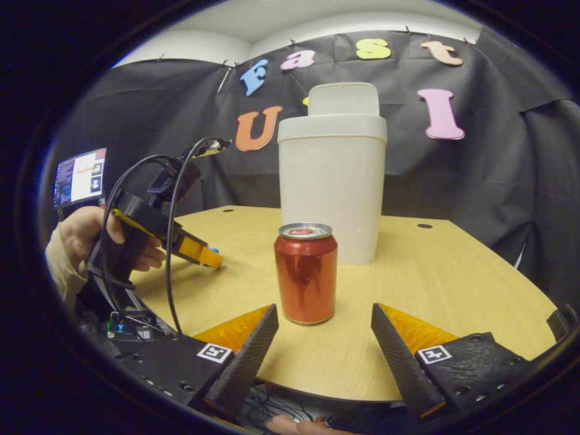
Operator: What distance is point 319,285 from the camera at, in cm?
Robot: 17.4 cm
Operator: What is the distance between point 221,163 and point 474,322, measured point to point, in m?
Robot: 1.341 m
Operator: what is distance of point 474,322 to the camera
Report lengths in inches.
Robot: 4.4 in
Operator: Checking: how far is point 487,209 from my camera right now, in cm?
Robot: 46.8 cm
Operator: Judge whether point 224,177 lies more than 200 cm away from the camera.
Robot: no
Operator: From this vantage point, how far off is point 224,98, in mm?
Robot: 1099 mm
